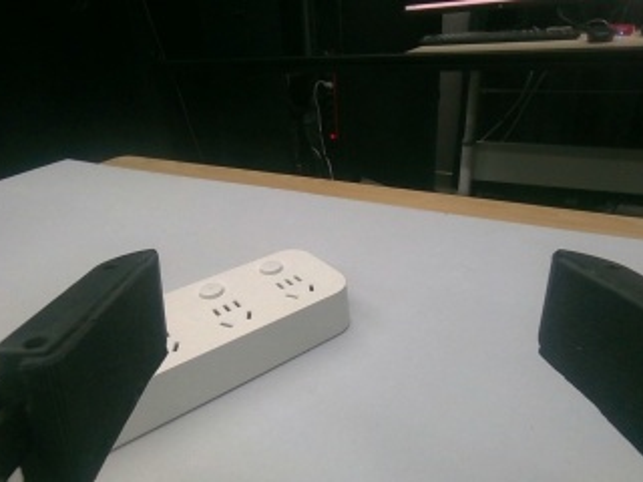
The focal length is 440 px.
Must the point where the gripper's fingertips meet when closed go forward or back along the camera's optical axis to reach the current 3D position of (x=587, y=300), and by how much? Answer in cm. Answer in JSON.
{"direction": "back", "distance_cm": 2.8}

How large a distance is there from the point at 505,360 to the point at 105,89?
125.7 centimetres

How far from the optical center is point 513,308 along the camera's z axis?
295mm

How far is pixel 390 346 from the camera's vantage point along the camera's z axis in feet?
0.871

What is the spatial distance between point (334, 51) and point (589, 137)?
3.893 ft

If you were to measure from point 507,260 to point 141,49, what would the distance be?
1335mm

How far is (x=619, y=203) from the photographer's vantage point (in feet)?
6.012

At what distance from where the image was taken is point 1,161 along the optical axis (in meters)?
0.881

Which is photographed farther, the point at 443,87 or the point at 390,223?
the point at 443,87

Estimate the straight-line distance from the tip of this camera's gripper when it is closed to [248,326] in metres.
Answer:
0.135

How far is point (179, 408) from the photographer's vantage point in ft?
0.714

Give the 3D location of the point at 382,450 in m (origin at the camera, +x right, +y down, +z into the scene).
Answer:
(0.028, 0.096, 0.201)

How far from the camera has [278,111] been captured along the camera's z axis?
1709 millimetres

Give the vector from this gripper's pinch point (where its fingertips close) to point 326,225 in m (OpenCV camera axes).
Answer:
(0.000, -0.021, 0.311)

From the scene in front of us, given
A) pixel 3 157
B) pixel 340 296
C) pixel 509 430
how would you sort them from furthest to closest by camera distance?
pixel 3 157
pixel 340 296
pixel 509 430

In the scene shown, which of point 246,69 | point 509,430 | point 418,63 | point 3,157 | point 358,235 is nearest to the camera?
point 509,430

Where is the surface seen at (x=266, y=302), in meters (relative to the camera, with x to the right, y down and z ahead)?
(-0.033, 0.036, 0.254)

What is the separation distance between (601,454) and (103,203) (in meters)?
0.512

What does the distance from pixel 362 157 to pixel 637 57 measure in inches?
59.90

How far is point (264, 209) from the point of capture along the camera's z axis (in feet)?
1.535

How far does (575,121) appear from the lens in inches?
73.34

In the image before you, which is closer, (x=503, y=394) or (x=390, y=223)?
(x=503, y=394)

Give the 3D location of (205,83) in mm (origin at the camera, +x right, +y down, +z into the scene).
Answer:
(-416, -567, 1548)

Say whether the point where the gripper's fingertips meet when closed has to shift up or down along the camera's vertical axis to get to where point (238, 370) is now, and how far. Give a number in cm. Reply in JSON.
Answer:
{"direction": "down", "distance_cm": 6.3}

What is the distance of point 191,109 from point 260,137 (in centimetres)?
28.5

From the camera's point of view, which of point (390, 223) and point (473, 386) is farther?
point (390, 223)

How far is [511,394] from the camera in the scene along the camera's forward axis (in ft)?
0.751
